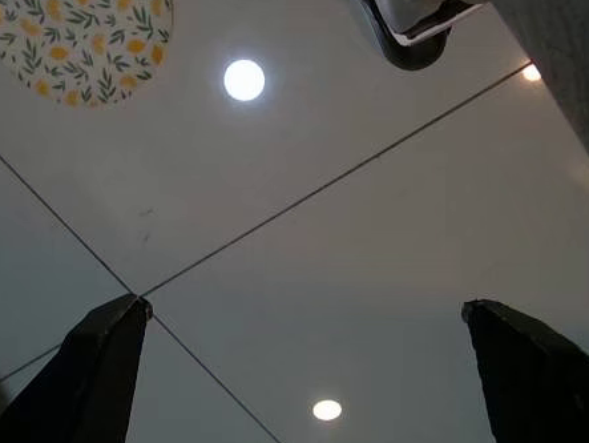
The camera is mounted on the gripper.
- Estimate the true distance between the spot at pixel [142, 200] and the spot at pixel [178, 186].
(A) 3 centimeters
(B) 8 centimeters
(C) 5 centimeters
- (C) 5 centimeters
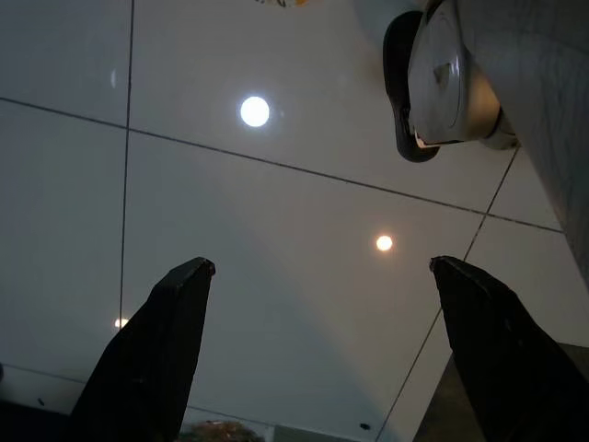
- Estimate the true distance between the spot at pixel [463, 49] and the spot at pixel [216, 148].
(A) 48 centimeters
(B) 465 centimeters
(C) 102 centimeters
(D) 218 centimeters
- (A) 48 centimeters
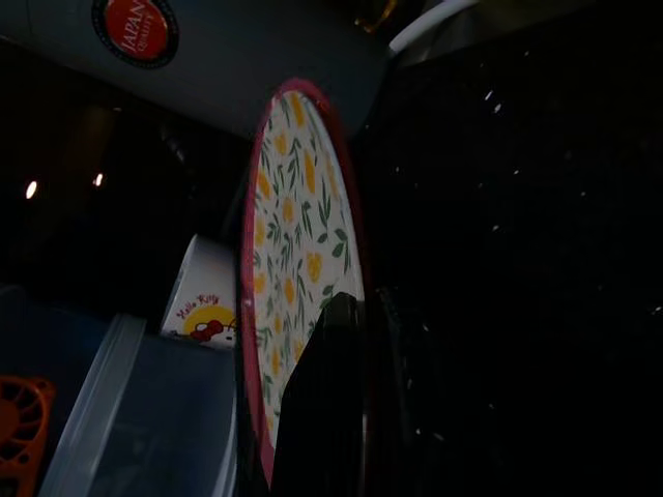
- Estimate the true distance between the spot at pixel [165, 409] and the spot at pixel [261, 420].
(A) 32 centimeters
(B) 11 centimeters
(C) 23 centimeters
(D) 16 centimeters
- (B) 11 centimeters
